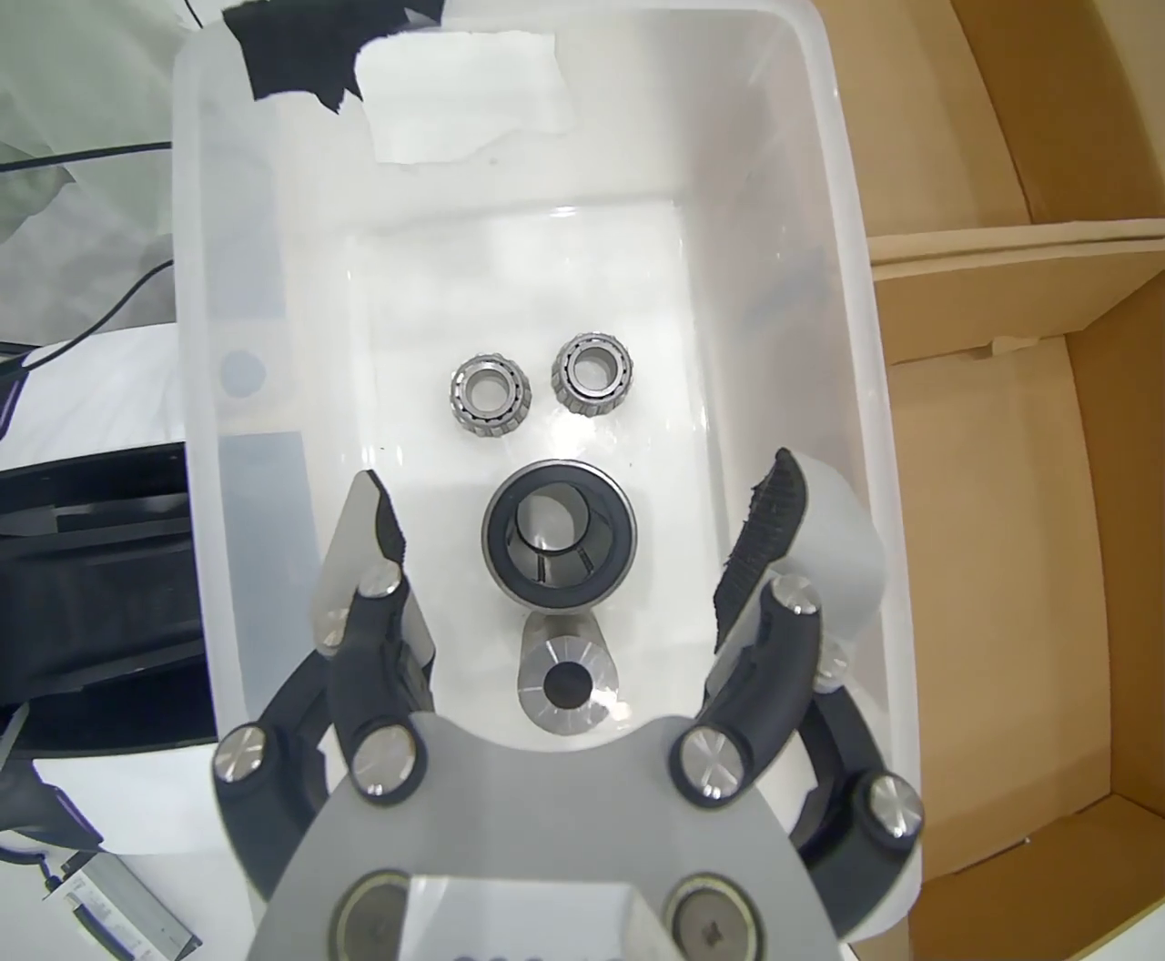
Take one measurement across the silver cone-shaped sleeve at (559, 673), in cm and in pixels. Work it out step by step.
Actual span ≈ 3.6 cm
Edge pixels: (519, 673), (616, 673)
Span in the image = 616 − 519 = 97 px
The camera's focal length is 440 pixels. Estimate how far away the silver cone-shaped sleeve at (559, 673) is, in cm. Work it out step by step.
Distance from the camera = focal length × actual span ÷ span in the image = 440 × 3.6 ÷ 97 = 16.3 cm
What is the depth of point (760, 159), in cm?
15.2
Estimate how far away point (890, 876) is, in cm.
5.7
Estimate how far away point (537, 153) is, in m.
0.180
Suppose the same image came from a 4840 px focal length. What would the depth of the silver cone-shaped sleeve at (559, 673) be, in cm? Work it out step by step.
Distance from the camera = focal length × actual span ÷ span in the image = 4840 × 3.6 ÷ 97 = 179.6 cm
